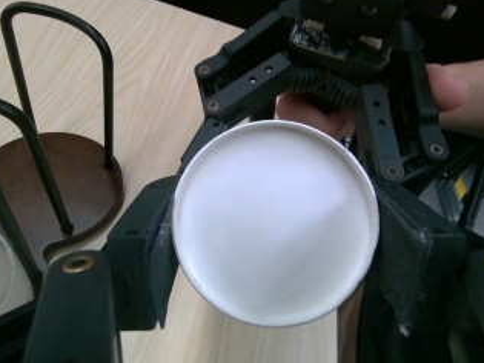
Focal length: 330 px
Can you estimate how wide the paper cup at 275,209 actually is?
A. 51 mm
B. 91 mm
A.
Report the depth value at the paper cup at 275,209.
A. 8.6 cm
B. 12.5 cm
A.
